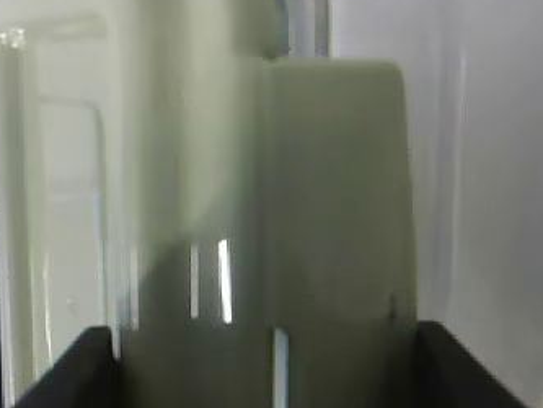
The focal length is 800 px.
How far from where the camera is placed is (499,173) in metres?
0.145

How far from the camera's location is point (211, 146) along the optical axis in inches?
3.81

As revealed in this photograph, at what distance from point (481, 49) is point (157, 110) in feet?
0.239

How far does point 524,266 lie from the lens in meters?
0.141

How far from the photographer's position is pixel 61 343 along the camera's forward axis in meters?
0.145

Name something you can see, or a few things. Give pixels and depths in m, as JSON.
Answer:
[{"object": "box", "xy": [216, 242], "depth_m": 0.097}]

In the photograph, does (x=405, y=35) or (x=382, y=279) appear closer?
(x=382, y=279)

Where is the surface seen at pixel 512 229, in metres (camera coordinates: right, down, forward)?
(0.043, 0.005, 0.143)

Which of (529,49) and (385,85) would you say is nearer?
(385,85)

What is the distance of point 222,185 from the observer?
9.6 cm

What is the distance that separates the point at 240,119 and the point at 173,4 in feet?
0.062

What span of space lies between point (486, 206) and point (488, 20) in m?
0.034

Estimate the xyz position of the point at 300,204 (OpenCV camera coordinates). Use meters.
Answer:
(0.003, 0.000, 0.095)

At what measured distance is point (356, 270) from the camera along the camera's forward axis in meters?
0.099

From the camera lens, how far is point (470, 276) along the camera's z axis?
0.502ft

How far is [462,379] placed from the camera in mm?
97

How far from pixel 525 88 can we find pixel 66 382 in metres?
0.091

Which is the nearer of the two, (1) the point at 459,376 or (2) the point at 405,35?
(1) the point at 459,376
